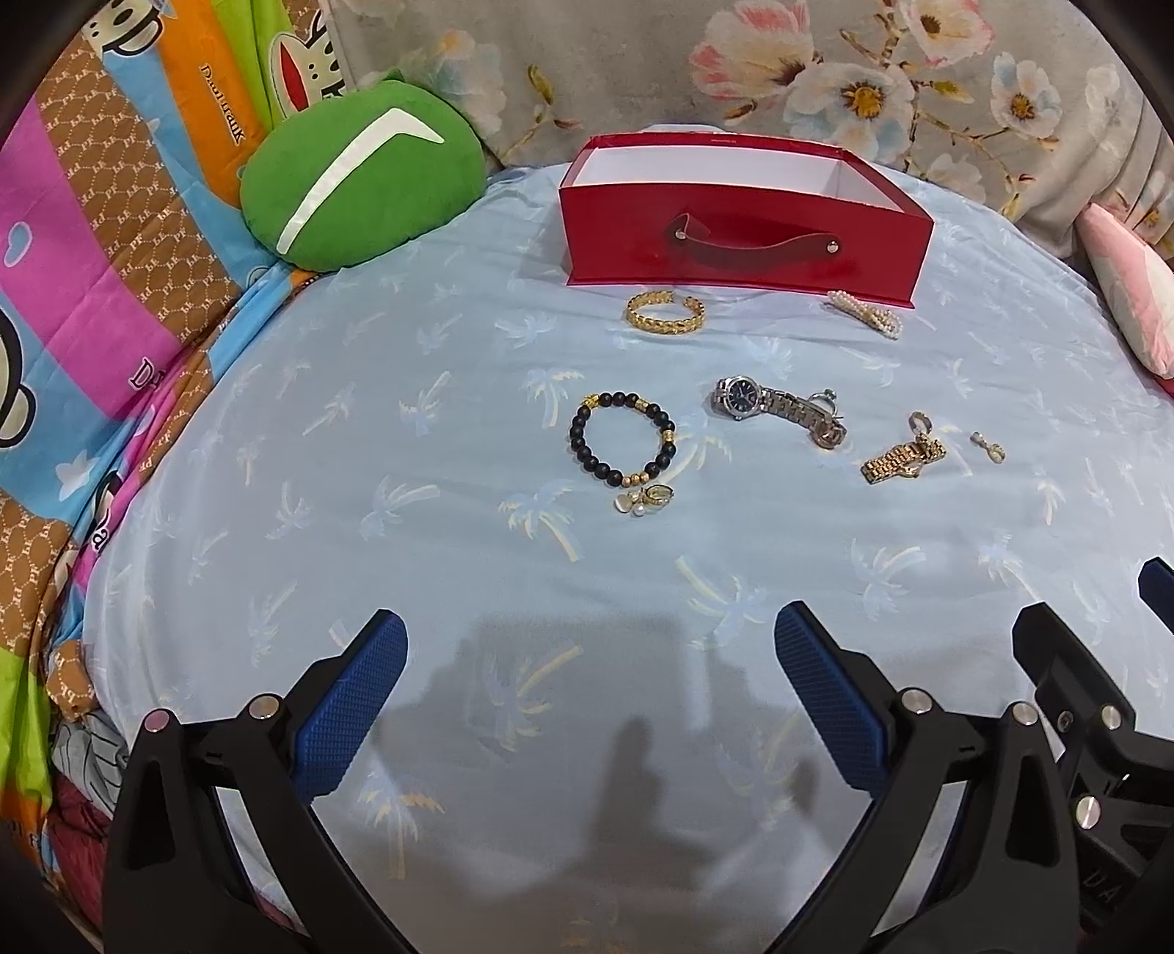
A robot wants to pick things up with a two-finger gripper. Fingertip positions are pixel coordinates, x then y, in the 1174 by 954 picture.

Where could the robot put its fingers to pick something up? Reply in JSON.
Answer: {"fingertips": [[656, 316], [684, 344]]}

